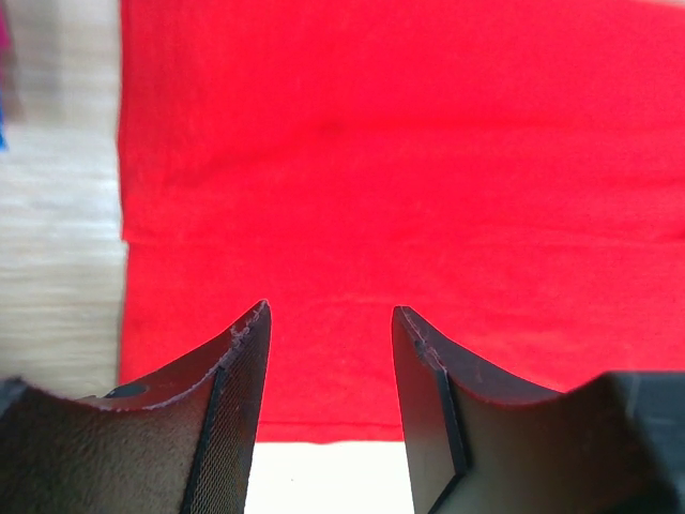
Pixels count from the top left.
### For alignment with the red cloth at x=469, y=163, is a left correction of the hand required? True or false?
False

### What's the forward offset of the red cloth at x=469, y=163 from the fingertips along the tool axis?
About 124 millimeters

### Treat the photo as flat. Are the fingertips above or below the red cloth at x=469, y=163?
Below

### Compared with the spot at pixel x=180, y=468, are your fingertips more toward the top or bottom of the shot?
Top

